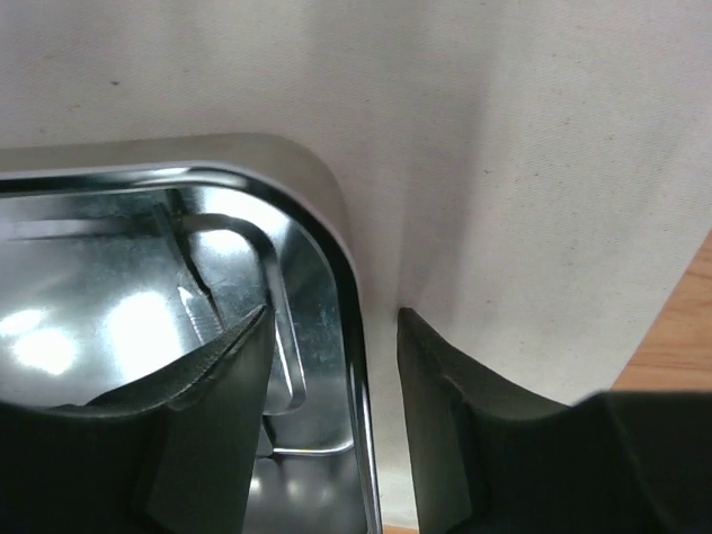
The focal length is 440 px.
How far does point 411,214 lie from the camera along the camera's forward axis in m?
0.130

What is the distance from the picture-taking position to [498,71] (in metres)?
0.106

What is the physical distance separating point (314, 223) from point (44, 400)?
15.6cm

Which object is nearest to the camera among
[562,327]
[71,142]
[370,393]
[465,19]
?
[465,19]

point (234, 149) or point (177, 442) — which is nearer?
point (177, 442)

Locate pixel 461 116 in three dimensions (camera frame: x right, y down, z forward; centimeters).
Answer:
(2.7, -3.9, 11.3)

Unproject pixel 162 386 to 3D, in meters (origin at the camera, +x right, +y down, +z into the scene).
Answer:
(-0.036, 0.023, 0.082)

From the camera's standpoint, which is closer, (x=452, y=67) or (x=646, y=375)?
(x=452, y=67)

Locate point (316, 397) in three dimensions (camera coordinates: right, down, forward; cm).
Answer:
(-1.6, 5.1, 17.3)

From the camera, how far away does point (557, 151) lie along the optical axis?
115mm

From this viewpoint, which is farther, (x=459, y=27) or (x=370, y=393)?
(x=370, y=393)

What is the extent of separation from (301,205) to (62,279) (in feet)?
0.305

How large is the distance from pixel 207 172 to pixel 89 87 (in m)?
0.040

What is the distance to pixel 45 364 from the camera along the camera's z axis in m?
0.173

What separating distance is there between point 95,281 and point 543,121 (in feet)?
0.483

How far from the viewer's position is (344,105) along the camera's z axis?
4.48 inches

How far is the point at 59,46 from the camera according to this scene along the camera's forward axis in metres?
0.111

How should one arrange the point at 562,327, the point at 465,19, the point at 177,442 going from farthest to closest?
the point at 562,327 → the point at 465,19 → the point at 177,442

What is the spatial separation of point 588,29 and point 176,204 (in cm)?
11.6

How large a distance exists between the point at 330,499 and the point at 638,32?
0.201 metres

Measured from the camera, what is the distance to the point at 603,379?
15.9 centimetres

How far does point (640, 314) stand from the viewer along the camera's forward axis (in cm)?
14.1

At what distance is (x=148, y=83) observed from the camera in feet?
0.377
